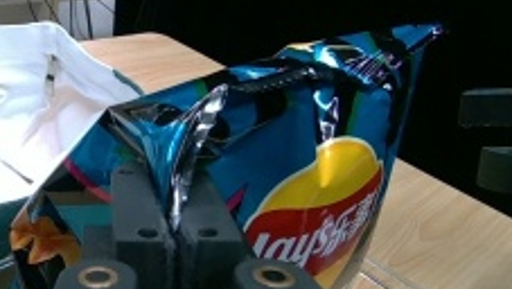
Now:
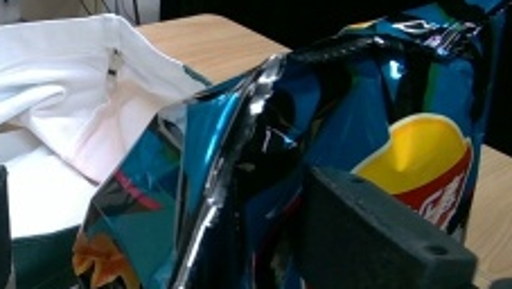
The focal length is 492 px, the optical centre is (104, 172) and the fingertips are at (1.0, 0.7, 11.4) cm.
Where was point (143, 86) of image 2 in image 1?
[79, 92]
